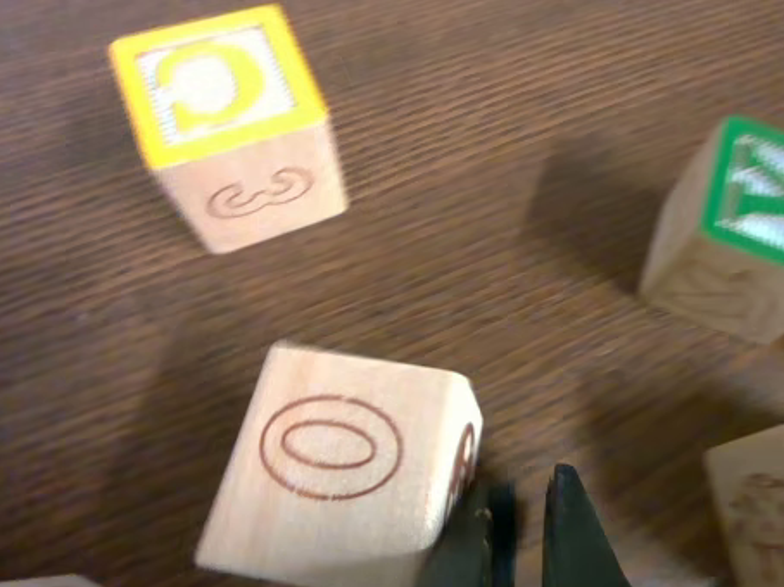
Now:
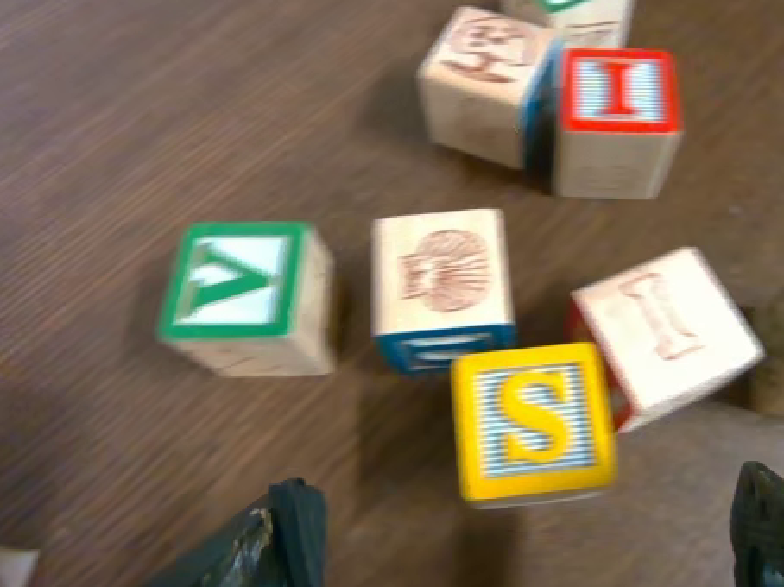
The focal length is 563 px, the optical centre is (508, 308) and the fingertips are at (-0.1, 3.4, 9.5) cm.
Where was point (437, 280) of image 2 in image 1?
out of view
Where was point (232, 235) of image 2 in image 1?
[779, 146]
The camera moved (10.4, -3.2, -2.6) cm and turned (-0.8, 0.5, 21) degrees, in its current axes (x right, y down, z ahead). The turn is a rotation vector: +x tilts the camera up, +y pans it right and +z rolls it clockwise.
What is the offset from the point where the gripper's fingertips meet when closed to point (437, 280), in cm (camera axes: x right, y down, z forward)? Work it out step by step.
Match in image 1: out of view, so can't triangulate
Depth by eye ≈ 12.8 cm
Right of the camera = (x - centre x) * depth / focal length = (437 - 508) * 12.8 / 563 = -1.6 cm
Down from the camera = (y - centre y) * depth / focal length = (280 - 308) * 12.8 / 563 = -0.6 cm
From the fingertips = (right, down, depth) - fingertips = (-1.6, -0.6, 12.8) - (-0.1, 3.4, 9.5) = (-1.5, -4.0, 3.3) cm
Would closing now pinch that exact spot? no
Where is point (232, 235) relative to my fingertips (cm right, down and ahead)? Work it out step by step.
Match in image 1: (779, 146)
Lens distortion: small
Without the rotation = (779, 146) rotated by (0.8, -0.5, -21) degrees = (697, 52)
Shift in x = 697 - 232 = 465 px
Pixels from centre = 697 - 508 = 189 px
Depth = (focal length * move right - pixels from centre * move ahead) / shift = (563 * 10.4 - 189 * (-2.6)) / 465 = (5855.2 - (-491.4)) / 465 = 6346.6 / 465 = 13.6 cm
Right of the camera = (x - centre x) * depth / focal length = (232 - 508) * 13.6 / 563 = -6.7 cm
Down from the camera = (y - centre y) * depth / focal length = (235 - 308) * 13.6 / 563 = -1.8 cm
From the fingertips = (right, down, depth) - fingertips = (-6.7, -1.8, 13.6) - (-0.1, 3.4, 9.5) = (-6.6, -5.2, 4.1) cm
Would closing now pinch that exact spot? no
